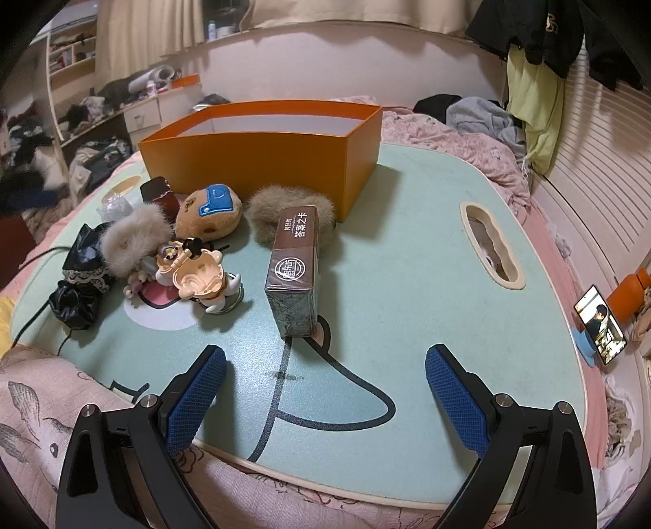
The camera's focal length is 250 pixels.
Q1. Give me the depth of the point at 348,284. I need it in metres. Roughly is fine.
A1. Maybe 0.15 metres.

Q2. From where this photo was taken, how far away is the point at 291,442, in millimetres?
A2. Somewhere near 92 millimetres.

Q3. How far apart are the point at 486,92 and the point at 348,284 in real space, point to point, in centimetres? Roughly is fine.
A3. The distance is about 138 centimetres.

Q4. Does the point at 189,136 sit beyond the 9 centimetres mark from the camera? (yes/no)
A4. Yes.

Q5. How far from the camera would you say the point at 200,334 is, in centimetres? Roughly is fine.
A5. Looks like 13 centimetres.

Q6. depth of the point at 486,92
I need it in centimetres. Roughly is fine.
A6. I'd say 82 centimetres.

